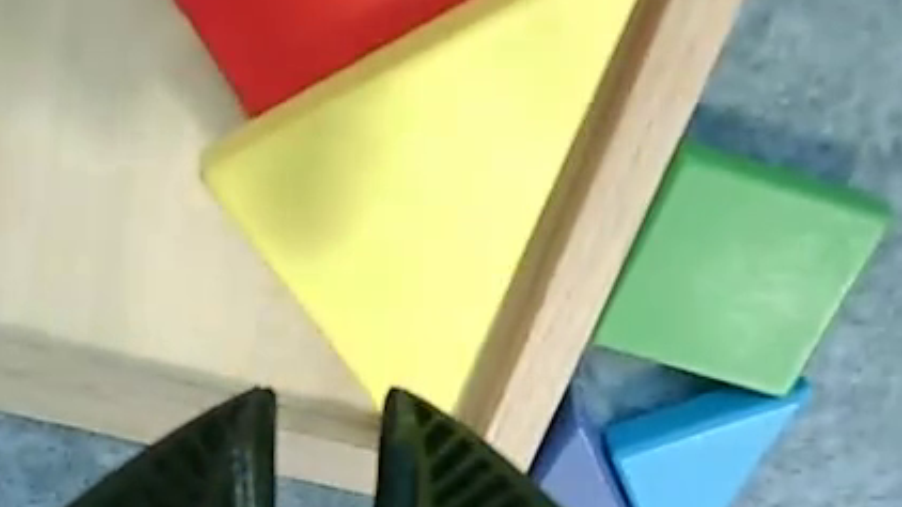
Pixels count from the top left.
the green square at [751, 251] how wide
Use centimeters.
Approximately 3.4 centimeters.
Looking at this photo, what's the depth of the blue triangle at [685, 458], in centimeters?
Approximately 16.8 centimeters.
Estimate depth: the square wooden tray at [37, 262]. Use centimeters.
Approximately 16.1 centimeters.
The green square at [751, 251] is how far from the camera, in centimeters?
Approximately 14.8 centimeters.
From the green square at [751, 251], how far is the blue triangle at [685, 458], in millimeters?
Approximately 41 millimeters.
